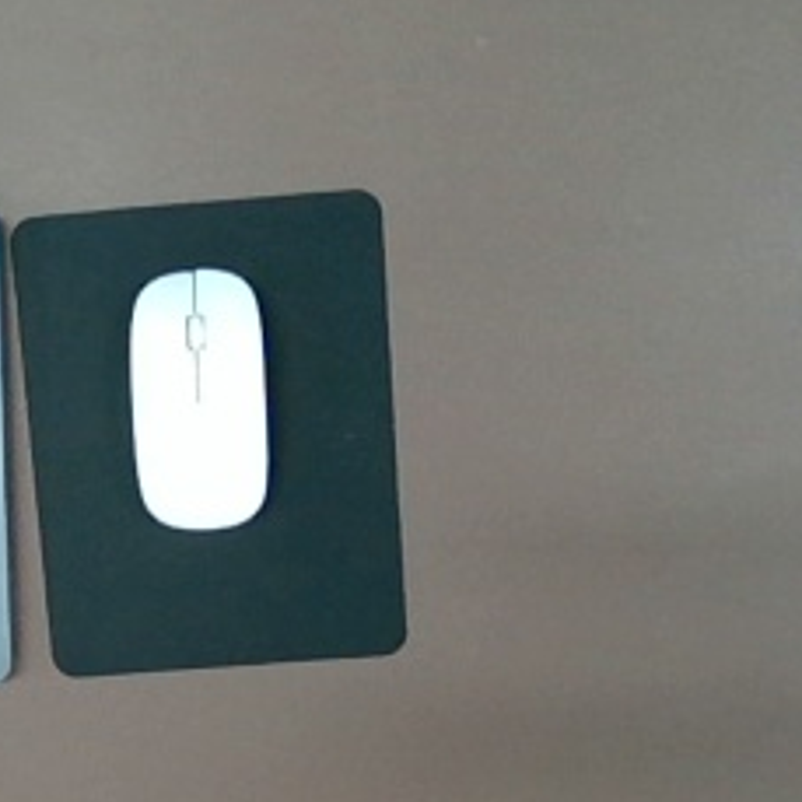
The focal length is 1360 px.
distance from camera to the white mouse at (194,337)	59 centimetres
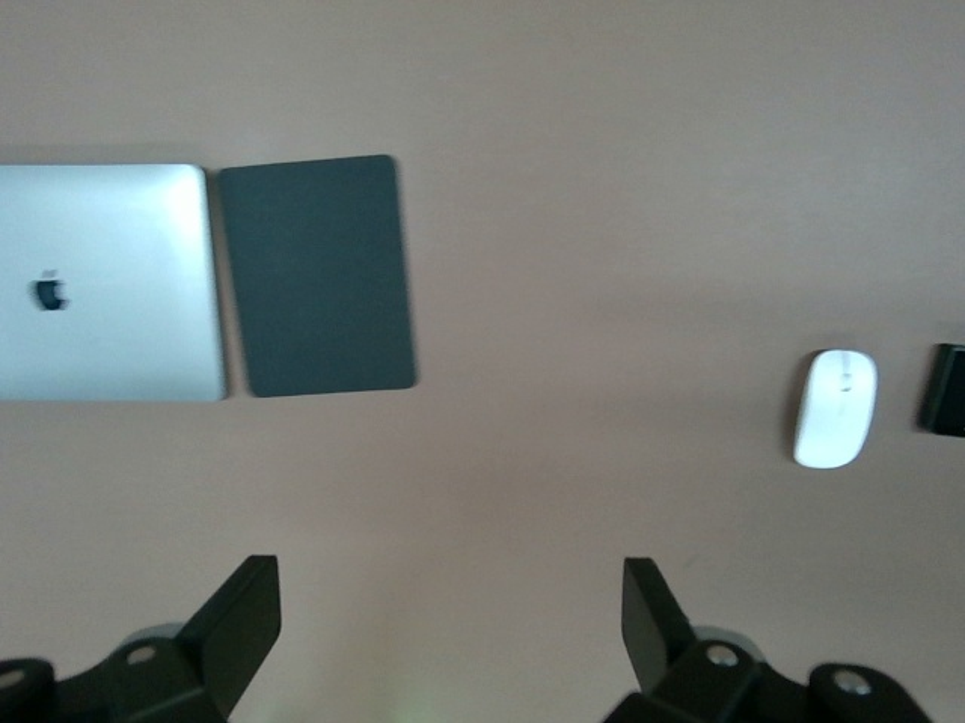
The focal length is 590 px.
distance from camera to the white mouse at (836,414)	52 centimetres
